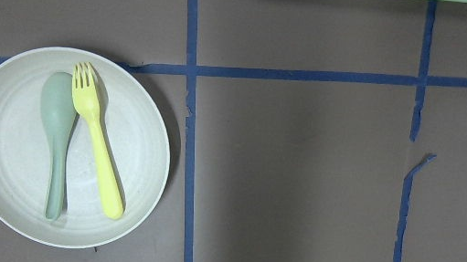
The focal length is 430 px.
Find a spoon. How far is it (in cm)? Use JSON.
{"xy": [58, 113], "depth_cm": 41.7}
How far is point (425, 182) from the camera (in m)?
0.47
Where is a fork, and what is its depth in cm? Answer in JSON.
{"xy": [85, 97], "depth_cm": 41.0}
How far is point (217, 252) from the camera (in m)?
0.48
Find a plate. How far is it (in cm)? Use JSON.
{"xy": [4, 136], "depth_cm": 43.2}
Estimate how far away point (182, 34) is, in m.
0.42
